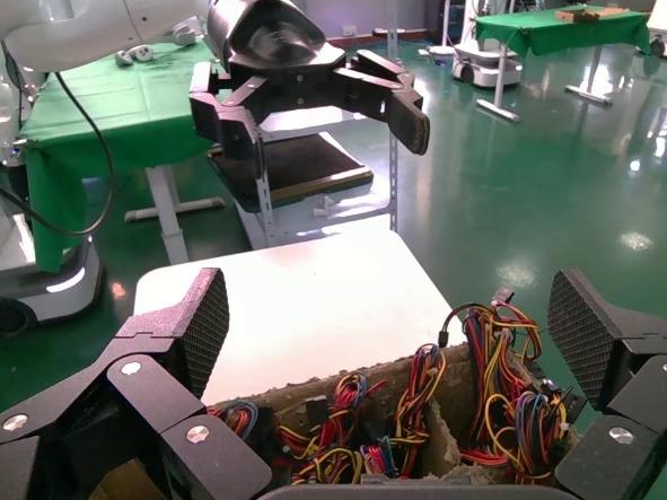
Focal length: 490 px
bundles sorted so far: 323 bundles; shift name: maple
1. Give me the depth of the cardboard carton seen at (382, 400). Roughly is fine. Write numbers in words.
Forty-five centimetres.
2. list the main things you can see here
grippers, a white robot arm, wire bundles, a divided box, a white surface, a metal shelf, green-covered tables
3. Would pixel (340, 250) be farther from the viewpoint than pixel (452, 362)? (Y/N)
Y.
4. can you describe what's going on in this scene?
a robot gripper is held open over a worn box with compartments full of colourful wire bundles, next to a white surface. another black gripper on a white arm hangs above, and behind it there's a metal shelf and tables with green cloths. the floor is a shiny green.
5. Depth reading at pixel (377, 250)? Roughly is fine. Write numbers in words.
One hundred eight centimetres.
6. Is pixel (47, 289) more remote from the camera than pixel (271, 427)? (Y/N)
Y.
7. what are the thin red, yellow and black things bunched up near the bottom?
bundles of wires
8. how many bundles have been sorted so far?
323 bundles
